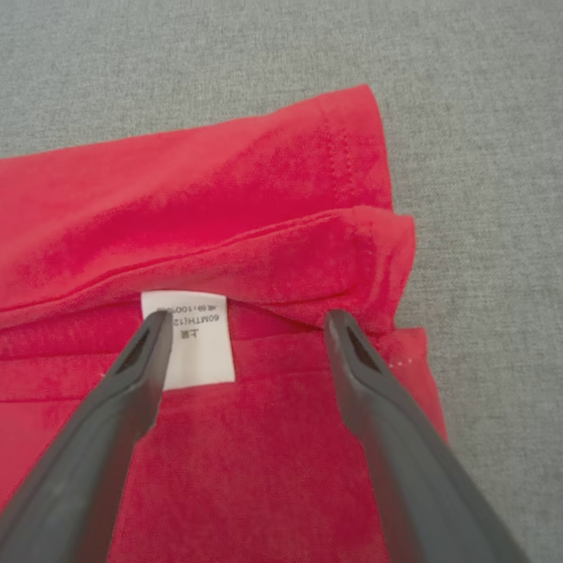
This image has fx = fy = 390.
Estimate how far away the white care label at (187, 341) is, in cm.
11.5
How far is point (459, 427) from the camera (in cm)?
10.8
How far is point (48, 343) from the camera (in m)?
0.119
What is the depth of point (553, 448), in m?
0.104
